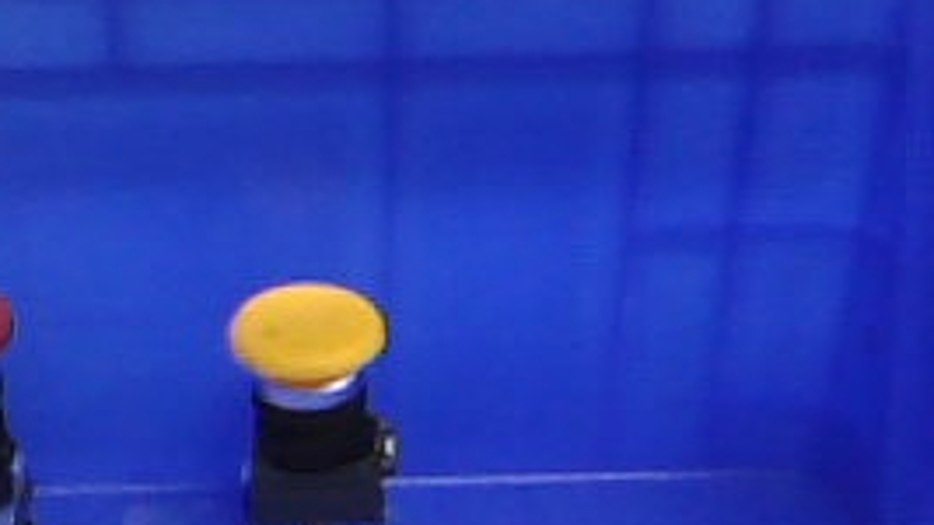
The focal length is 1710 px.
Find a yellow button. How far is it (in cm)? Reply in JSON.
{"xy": [302, 330], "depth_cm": 40.3}
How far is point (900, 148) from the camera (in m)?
0.418
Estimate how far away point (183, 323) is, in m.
0.446
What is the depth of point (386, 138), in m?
0.425
